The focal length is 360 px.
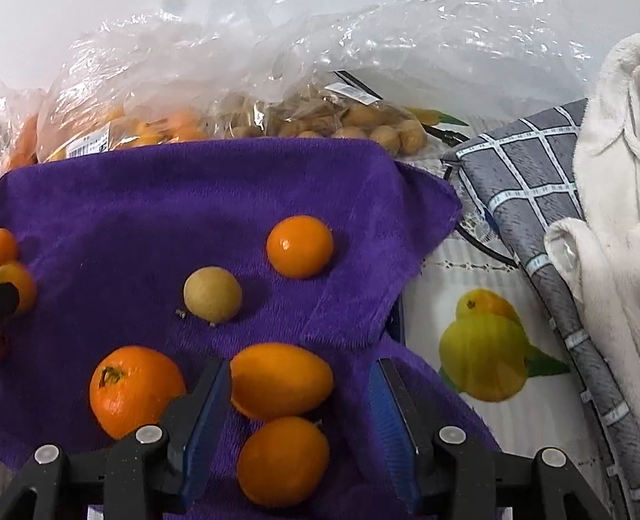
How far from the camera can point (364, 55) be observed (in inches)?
7.17

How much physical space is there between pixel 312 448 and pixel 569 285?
0.139 m

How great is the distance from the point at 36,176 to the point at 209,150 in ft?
0.538

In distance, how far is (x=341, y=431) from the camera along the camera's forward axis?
0.132 m

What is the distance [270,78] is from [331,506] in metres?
0.257

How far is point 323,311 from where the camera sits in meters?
0.165

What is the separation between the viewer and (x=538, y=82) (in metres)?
0.203

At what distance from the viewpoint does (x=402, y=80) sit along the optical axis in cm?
25.2

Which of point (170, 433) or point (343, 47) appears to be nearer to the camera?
point (170, 433)

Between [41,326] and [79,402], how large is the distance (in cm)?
6.4

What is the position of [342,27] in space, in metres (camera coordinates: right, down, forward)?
(0.015, -0.139, 0.180)

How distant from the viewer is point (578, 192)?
0.570 ft

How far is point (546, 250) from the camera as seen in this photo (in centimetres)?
15.7

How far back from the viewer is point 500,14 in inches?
6.19

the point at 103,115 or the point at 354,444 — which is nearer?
the point at 354,444

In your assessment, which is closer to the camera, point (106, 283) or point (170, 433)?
point (170, 433)

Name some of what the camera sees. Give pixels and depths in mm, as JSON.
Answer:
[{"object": "oval orange kumquat", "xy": [281, 380], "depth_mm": 124}]

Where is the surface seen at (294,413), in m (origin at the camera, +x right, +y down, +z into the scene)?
(-0.009, 0.057, 0.123)
